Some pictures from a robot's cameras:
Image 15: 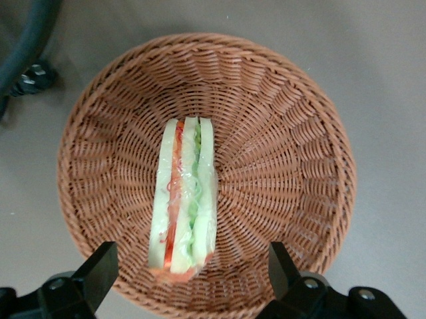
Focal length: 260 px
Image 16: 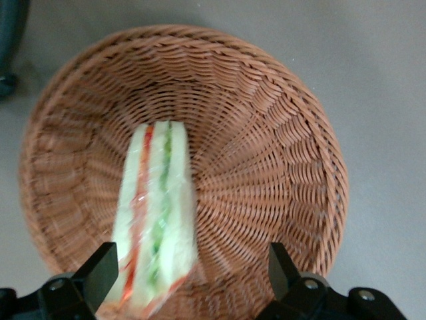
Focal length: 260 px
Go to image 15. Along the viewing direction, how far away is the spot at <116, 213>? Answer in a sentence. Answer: The distance from the camera to the spot at <116, 213> is 30.9 centimeters.
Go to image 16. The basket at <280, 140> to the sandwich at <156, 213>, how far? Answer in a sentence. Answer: Measured in 3D, the distance from the basket at <280, 140> to the sandwich at <156, 213> is 13.0 centimeters.
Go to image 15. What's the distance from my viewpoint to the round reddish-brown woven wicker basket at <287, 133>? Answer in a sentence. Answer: The round reddish-brown woven wicker basket at <287, 133> has a depth from the camera of 27.5 centimeters.
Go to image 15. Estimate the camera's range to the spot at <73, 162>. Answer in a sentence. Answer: The distance between the camera and the spot at <73, 162> comes out to 26.6 centimeters.
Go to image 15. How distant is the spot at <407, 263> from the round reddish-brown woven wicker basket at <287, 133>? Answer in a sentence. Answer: A straight line from the round reddish-brown woven wicker basket at <287, 133> to the spot at <407, 263> would be 21.0 centimeters long.
